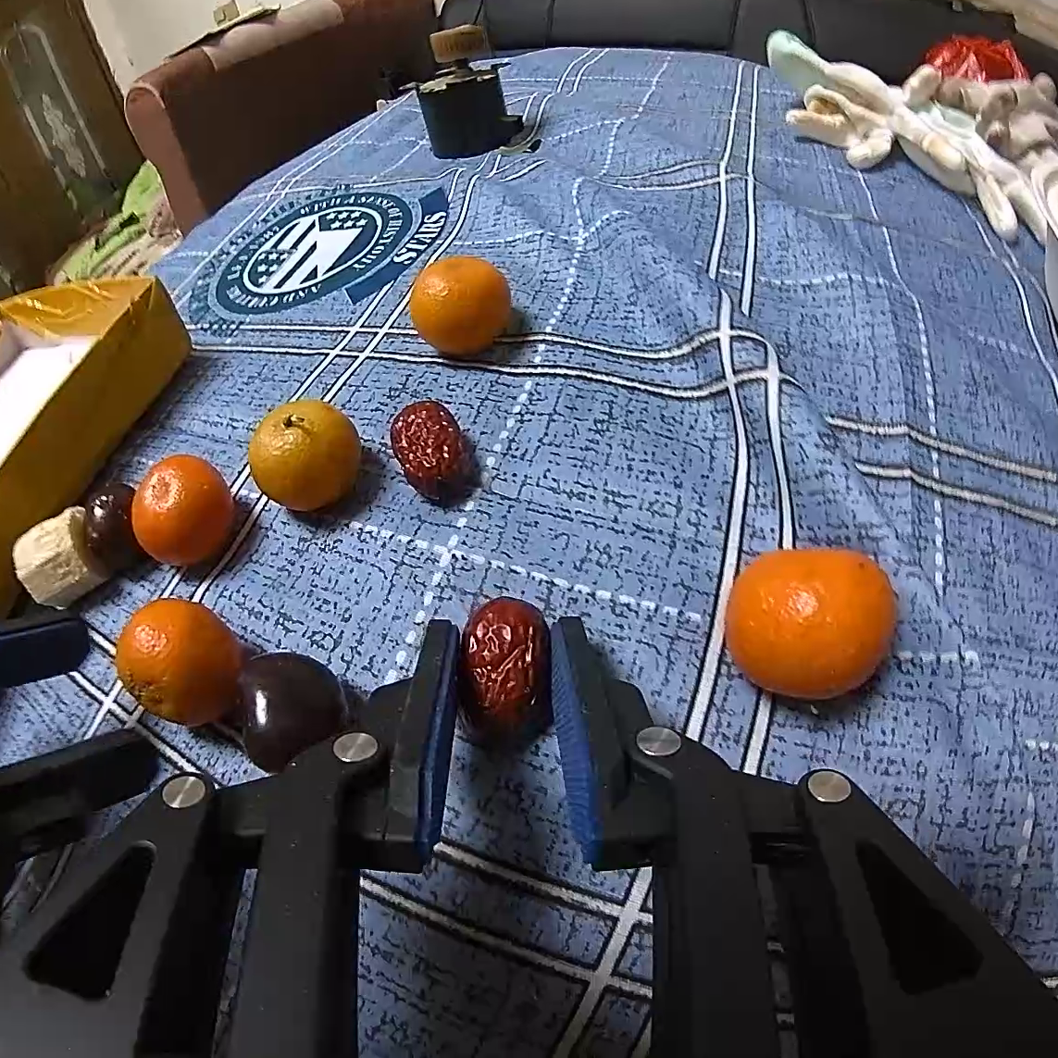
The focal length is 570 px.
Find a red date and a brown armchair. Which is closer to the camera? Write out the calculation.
Red date: pixel (430, 450), depth: about 15.5 cm
Brown armchair: pixel (255, 94), depth: about 100.1 cm
Compare the depths: 15.5 < 100.1
Closer: red date
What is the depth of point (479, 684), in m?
0.113
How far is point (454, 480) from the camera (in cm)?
15.6
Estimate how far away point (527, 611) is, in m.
0.121
